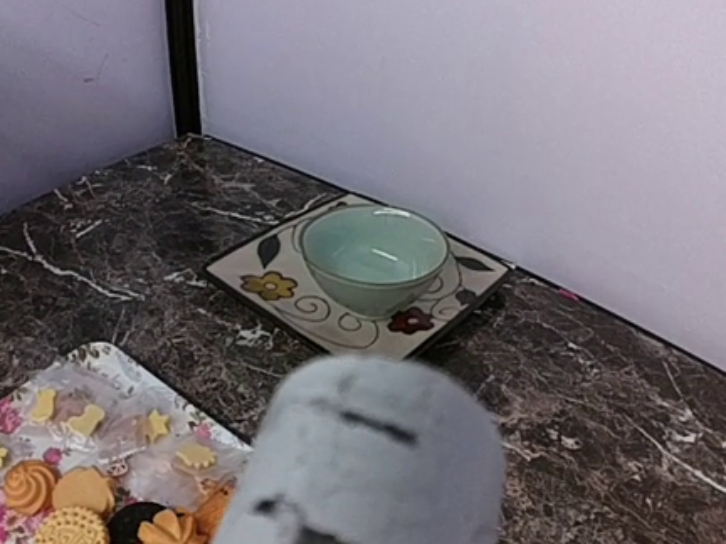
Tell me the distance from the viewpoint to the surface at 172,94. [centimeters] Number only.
82

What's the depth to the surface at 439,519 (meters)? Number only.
0.06

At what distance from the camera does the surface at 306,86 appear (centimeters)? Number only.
68

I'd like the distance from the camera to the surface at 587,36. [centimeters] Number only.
45

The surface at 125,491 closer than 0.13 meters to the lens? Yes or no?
no

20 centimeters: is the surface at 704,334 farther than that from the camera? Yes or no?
yes

